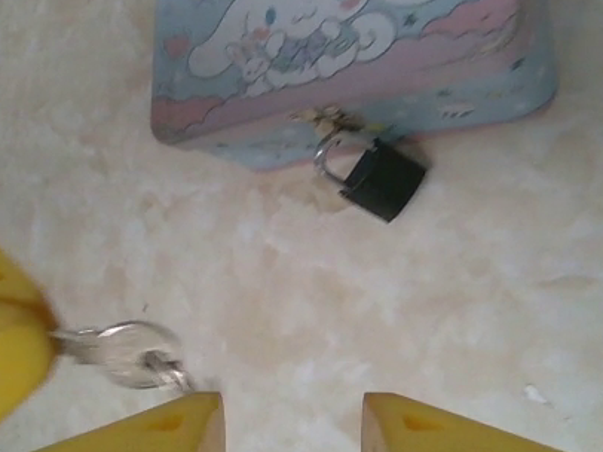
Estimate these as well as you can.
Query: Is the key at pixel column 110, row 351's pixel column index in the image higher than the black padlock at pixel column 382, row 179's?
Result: no
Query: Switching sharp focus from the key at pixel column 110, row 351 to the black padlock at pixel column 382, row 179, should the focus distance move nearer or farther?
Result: farther
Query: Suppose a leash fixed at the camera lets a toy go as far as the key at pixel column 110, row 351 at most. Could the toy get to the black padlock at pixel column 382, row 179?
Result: no
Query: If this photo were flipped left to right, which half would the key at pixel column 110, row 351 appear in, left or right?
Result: right
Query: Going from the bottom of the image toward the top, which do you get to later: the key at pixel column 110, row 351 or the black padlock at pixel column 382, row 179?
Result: the black padlock
